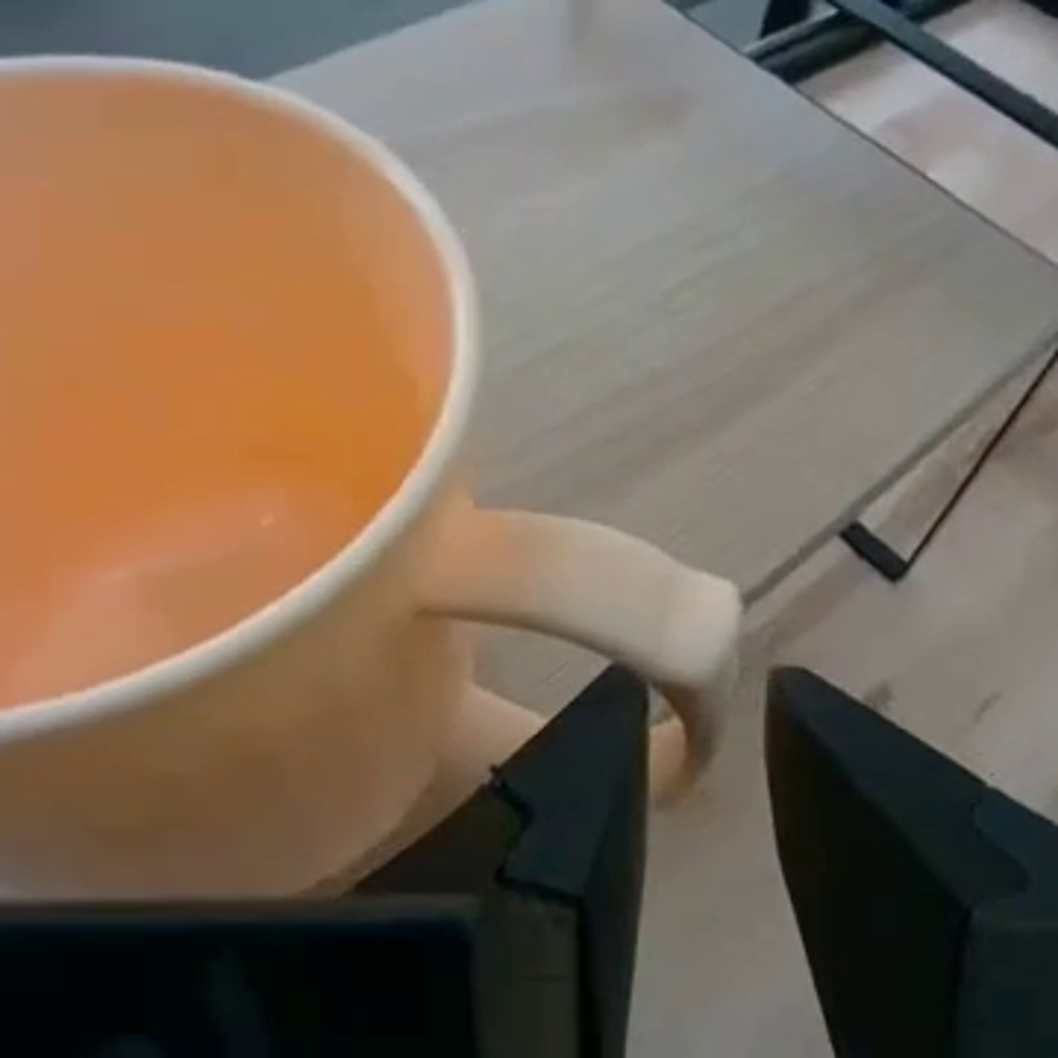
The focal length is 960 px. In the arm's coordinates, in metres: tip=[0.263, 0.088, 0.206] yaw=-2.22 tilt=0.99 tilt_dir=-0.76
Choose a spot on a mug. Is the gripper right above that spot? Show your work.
Mug: at (95, 556)
Spot straight below the gripper: (710, 704)
Offset right in the image ≈ -0.088 m
Offset up in the image ≈ 0.036 m
Image right, in the arm's axes = (cos(yaw), sin(yaw)) = (cos(-2.22), sin(-2.22)) = (-0.605, -0.797)
Image up, in the arm's axes = (-sin(yaw), cos(yaw)) = (0.797, -0.605)
Move = offset right × image right + offset up × image up = -0.088 × (-0.605, -0.797) + 0.036 × (0.797, -0.605) = (0.082, 0.048) m
New position = tip + move = (0.263, 0.088) + (0.082, 0.048) = (0.345, 0.136) m
Length of the move = √(0.082² + 0.048²) = 0.095 m
Lined up (within 0.02 m)? 0.095 ≥ 0.02, so no
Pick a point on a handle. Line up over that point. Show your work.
Handle: at (551, 574)
Spot straight below the gripper: (710, 704)
Offset right in the image ≈ -0.021 m
Offset up in the image ≈ 0.006 m
Image right, in the arm's axes = (cos(yaw), sin(yaw)) = (cos(-2.22), sin(-2.22)) = (-0.605, -0.797)
Image up, in the arm's axes = (-sin(yaw), cos(yaw)) = (0.797, -0.605)
Move = offset right × image right + offset up × image up = -0.021 × (-0.605, -0.797) + 0.006 × (0.797, -0.605) = (0.017, 0.013) m
New position = tip + move = (0.263, 0.088) + (0.017, 0.013) = (0.280, 0.101) m
Length of the move = √(0.017² + 0.013²) = 0.021 m
Already lined up (within 0.02 m)? 0.021 ≥ 0.02, so no
